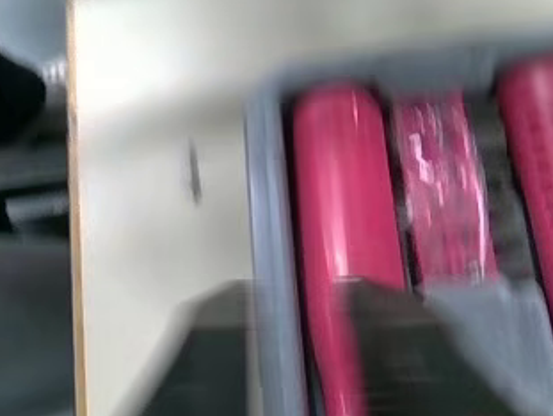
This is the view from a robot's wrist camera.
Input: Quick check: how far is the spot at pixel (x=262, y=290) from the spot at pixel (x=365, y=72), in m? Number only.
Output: 0.057
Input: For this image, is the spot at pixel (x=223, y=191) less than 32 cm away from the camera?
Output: yes
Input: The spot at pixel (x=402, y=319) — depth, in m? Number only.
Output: 0.083
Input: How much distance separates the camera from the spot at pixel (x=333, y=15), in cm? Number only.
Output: 18.7
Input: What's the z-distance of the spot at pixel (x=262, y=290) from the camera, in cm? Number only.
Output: 14.8
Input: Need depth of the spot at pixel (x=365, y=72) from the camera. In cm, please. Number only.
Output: 16.4
